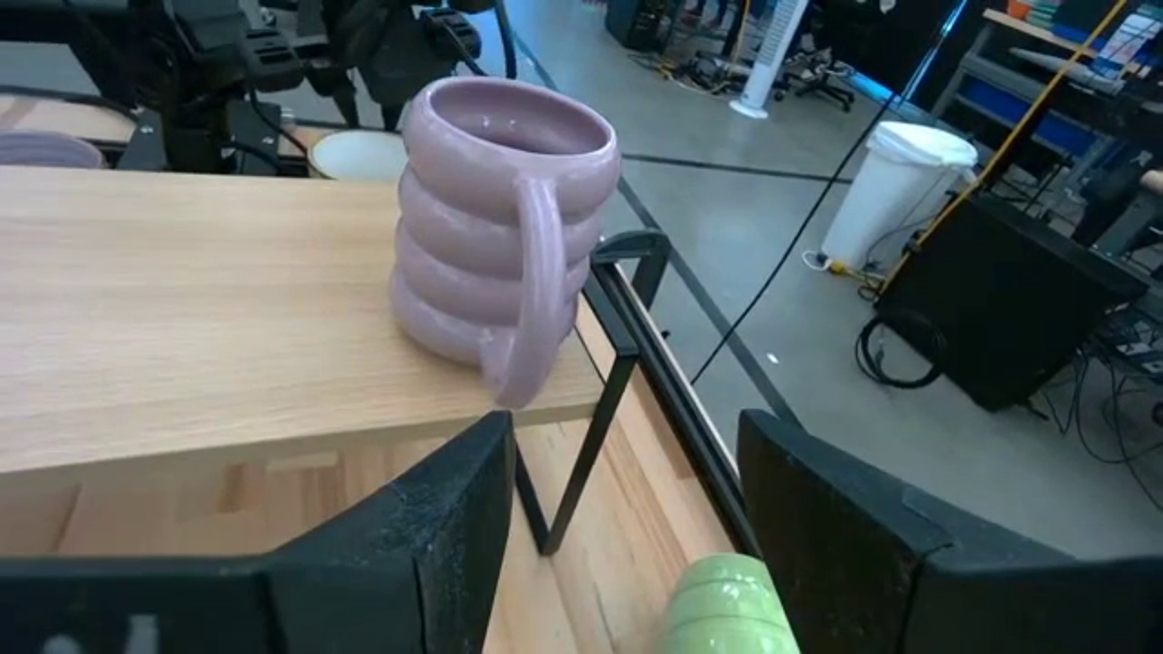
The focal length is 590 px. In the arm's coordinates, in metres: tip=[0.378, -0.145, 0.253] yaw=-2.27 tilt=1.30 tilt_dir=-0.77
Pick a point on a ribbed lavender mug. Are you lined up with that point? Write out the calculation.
Ribbed lavender mug: at (487, 233)
Going straight down, the gripper lands: below the image
Gap right in the image ≈ -0.037 m
Gap up in the image ≈ 0.115 m
Image right, in the arm's axes = (cos(yaw), sin(yaw)) = (cos(-2.27), sin(-2.27)) = (-0.644, -0.765)
Image up, in the arm's axes = (-sin(yaw), cos(yaw)) = (0.765, -0.644)
Move = gap right · image right + gap up · image up = -0.037 · (-0.644, -0.765) + 0.115 · (0.765, -0.644) = (0.112, -0.046) m
Target = tip + move = (0.378, -0.145) + (0.112, -0.046) = (0.490, -0.191) m
Distance to move = √(0.112² + (-0.046)²) = 0.121 m
Lined up (within 0.02 m)? 0.121 ≥ 0.02, so no
